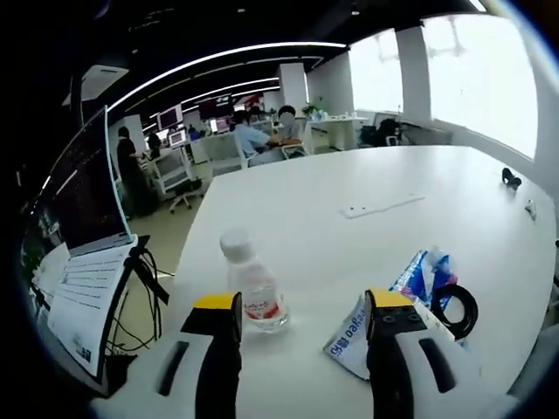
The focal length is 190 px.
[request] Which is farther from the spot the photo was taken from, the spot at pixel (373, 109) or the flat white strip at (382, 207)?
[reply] That's the spot at pixel (373, 109).
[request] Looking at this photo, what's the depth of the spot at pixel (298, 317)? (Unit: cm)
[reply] The depth is 25.9 centimetres.
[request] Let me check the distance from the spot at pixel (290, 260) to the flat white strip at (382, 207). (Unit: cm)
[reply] I get 30.2 centimetres.
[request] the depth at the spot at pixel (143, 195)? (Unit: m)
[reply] The depth is 2.212 metres.
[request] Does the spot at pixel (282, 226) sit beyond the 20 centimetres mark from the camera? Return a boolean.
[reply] True
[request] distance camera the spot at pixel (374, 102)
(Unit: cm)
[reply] About 302.2 centimetres from the camera.
